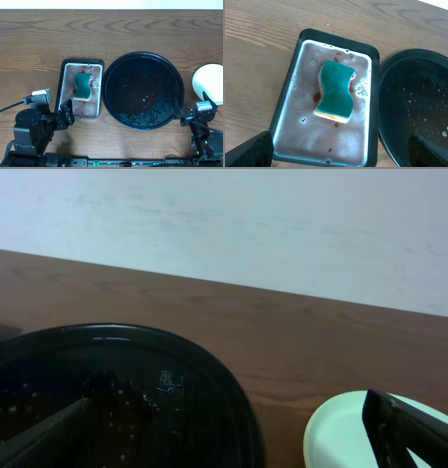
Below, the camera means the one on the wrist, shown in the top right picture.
Judging by eye, pixel (301, 14) is 43.8 cm from the camera.
The estimated distance from pixel (249, 6) to the rectangular metal pan at pixel (286, 117) is 29.9 cm.
Pixel (414, 64) is at a depth of 45.1 cm.
The camera sees pixel (249, 6) at a depth of 40.8 cm.
